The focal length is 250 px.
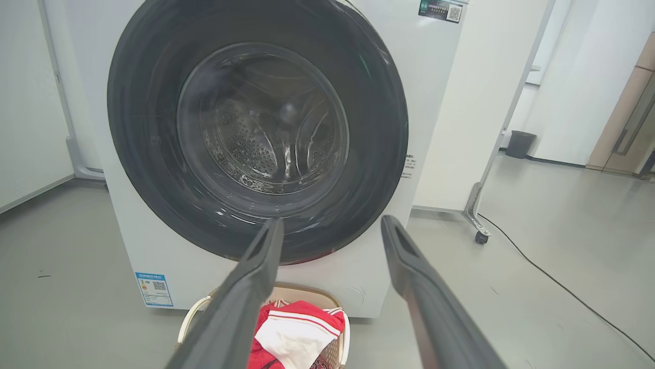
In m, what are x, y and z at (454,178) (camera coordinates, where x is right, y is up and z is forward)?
(0.544, 0.077, 1.073)

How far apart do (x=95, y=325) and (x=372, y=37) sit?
654 millimetres

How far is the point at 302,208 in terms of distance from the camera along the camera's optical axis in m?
0.44

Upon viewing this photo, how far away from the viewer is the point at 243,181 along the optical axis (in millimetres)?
453

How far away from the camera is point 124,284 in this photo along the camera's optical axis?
520 mm

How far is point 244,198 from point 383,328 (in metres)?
0.45

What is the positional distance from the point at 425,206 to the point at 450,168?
19.5cm

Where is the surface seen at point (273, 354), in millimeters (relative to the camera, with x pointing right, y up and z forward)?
(-91, -261, 409)

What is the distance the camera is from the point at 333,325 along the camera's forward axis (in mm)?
430

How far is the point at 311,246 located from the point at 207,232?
0.594ft

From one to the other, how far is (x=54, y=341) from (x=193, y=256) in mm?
253

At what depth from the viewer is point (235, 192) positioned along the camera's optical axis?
0.45 metres

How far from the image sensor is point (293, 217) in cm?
44.0

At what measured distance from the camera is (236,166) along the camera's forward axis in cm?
45.0

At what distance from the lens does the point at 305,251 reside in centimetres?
43.6

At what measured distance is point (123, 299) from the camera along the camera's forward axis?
19.41 inches

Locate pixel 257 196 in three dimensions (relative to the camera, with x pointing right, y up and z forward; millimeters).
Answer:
(-128, 0, 453)

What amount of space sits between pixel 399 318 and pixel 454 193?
0.68m
